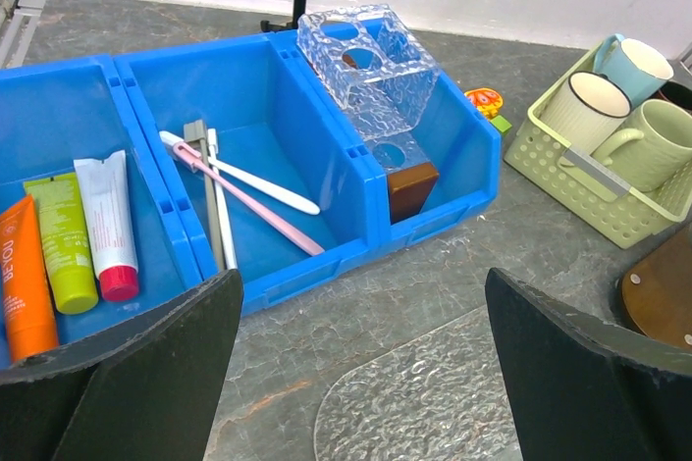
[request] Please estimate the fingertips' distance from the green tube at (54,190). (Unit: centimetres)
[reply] 37.6
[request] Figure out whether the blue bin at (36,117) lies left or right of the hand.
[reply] left
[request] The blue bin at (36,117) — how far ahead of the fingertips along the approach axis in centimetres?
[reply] 22.1
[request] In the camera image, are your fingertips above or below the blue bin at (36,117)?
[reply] below
